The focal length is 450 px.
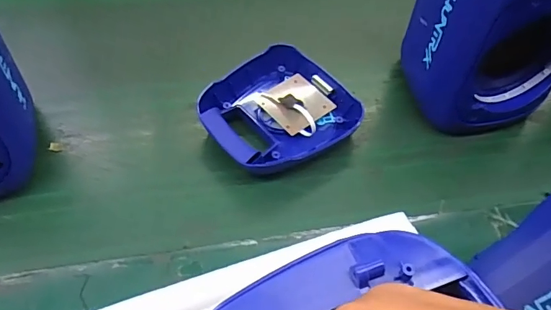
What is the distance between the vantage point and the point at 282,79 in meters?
0.62

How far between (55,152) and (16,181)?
0.07 m

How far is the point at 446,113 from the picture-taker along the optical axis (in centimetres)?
56.4

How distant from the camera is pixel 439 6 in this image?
51.8 centimetres

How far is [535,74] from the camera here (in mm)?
581

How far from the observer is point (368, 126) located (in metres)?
0.60

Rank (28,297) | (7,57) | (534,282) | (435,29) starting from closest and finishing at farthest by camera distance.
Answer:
(534,282)
(28,297)
(7,57)
(435,29)

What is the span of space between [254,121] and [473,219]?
0.28m

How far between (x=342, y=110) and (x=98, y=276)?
34.8 centimetres

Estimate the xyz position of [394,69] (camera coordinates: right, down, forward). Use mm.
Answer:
(180, -130, 676)

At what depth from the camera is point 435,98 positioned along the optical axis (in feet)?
1.87

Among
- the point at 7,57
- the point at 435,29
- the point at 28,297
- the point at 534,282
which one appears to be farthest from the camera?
the point at 435,29

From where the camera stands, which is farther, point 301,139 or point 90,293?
point 301,139

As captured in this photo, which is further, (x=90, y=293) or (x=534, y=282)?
(x=90, y=293)

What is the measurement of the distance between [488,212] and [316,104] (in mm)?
243

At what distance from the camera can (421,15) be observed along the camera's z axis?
1.842ft

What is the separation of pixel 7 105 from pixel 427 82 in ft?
1.59

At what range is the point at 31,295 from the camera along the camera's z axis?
1.391ft

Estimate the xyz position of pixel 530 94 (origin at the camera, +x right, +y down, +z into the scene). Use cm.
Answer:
(33.0, -7.8, 58.0)

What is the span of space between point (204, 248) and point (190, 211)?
0.06 metres

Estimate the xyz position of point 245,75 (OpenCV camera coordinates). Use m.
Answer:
(-0.041, -0.108, 0.608)

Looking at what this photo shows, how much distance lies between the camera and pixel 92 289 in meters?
0.44

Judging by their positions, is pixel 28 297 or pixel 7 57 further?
pixel 7 57
